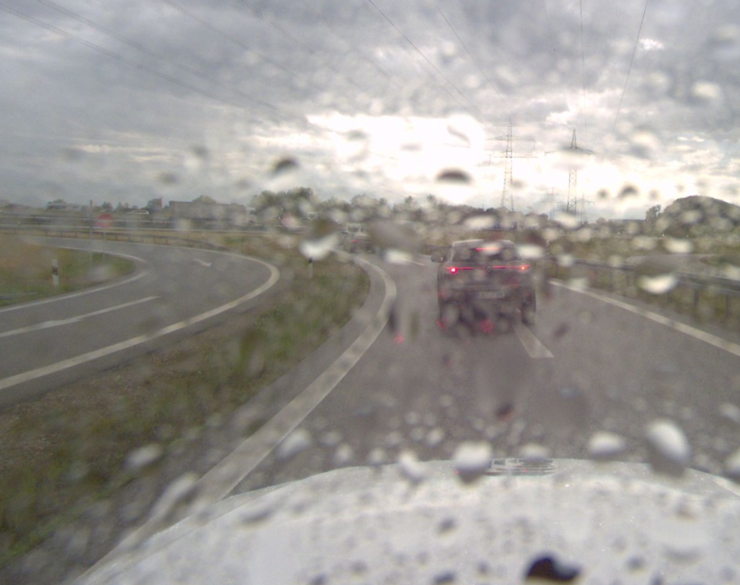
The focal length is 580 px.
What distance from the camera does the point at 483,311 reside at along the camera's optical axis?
31.0ft

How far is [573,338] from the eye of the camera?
8365 mm

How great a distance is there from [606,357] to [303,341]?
15.1 feet

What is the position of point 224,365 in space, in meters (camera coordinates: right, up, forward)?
(-1.67, -0.85, 7.82)

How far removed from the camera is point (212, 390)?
6.72 m

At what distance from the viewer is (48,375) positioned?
7395 millimetres

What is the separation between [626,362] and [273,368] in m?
4.31

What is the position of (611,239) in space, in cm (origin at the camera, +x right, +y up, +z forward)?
(3006, 631, 6702)

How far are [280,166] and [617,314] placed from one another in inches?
1119

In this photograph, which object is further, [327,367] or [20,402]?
[327,367]

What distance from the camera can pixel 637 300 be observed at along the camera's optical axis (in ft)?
39.3

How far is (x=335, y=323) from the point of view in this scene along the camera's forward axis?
1154 cm

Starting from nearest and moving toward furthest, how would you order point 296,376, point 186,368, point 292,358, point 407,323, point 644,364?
point 644,364
point 296,376
point 186,368
point 292,358
point 407,323

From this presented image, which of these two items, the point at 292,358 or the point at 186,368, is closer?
the point at 186,368

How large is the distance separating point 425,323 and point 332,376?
2.95 metres

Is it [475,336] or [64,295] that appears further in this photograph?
[64,295]

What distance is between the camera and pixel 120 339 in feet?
30.8

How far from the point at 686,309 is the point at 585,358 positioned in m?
5.08

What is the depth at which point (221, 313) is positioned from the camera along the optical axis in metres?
12.6

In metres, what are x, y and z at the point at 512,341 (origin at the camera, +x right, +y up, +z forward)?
(2.38, -0.80, 9.34)

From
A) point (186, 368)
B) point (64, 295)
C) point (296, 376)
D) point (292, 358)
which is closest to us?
point (296, 376)

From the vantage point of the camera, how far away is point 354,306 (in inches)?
552

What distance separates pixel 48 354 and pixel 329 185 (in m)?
28.6
